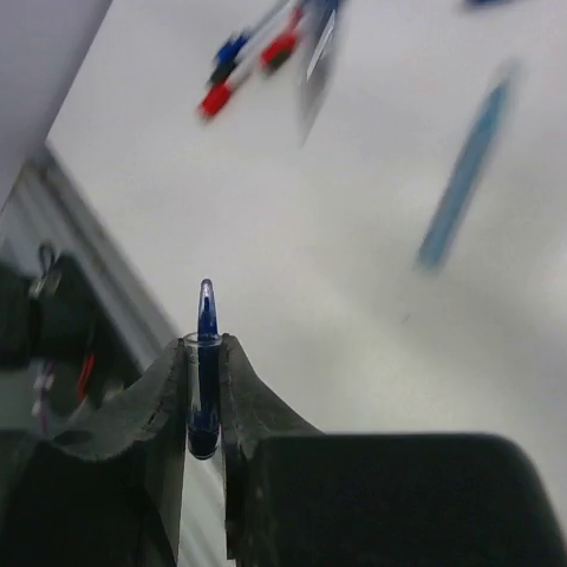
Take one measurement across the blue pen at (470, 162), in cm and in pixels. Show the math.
Real span ≈ 11.4 cm
Endpoints: (426, 267), (510, 68)
Apparent span = sqrt((510 - 426)^2 + (267 - 68)^2) = 216 px
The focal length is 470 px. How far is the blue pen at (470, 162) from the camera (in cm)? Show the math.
Depth = focal length * real span / apparent span = 470 * 11.4 / 216 = 24.8 cm
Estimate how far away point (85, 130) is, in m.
0.544
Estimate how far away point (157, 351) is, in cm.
39.7
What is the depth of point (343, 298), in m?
0.291
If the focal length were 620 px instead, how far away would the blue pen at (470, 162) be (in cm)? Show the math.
Depth = focal length * real span / apparent span = 620 * 11.4 / 216 = 32.7 cm
